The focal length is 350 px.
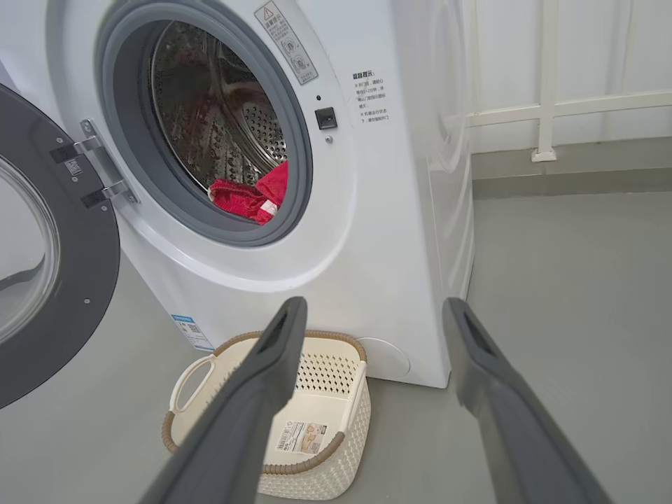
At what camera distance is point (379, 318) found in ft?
1.654

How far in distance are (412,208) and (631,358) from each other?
46.3cm

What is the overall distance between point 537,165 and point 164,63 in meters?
1.005

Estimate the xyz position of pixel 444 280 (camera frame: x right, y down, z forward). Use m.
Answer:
(0.158, 0.041, 0.487)

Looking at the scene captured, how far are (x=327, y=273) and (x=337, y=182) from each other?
137mm

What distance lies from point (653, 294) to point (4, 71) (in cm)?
111.8

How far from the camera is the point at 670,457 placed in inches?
15.09

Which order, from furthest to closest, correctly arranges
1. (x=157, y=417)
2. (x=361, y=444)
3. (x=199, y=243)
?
(x=157, y=417) > (x=199, y=243) > (x=361, y=444)

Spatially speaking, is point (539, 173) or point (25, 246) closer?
point (25, 246)

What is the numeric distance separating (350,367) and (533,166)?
864 millimetres

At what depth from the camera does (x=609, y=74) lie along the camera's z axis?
2.942 feet

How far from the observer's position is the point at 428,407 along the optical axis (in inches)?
21.55

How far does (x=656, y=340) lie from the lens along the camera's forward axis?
0.515m

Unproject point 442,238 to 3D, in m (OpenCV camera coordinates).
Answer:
(0.150, -0.019, 0.473)

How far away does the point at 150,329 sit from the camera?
98.2 centimetres

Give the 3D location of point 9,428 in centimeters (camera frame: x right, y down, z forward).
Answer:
(-73.3, 39.8, 79.6)

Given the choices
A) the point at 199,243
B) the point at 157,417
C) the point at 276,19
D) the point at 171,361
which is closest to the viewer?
the point at 276,19

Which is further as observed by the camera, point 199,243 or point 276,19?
point 199,243

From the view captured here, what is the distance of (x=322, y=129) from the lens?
1.272ft

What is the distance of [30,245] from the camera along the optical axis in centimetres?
49.6

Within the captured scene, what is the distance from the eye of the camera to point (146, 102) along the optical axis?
53.9 cm

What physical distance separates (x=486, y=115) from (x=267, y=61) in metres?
0.901

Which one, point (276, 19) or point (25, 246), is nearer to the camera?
point (276, 19)
